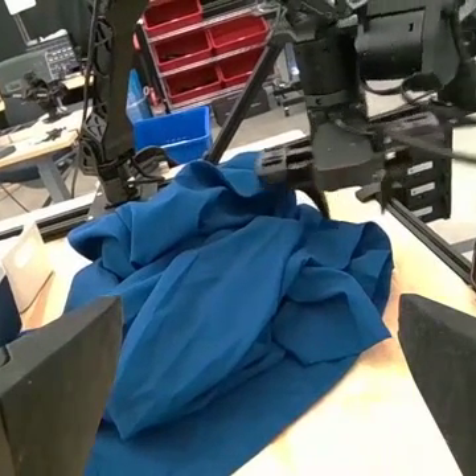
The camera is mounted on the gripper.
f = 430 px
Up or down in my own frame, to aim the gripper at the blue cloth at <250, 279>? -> down
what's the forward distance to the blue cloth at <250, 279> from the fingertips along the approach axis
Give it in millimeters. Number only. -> 206
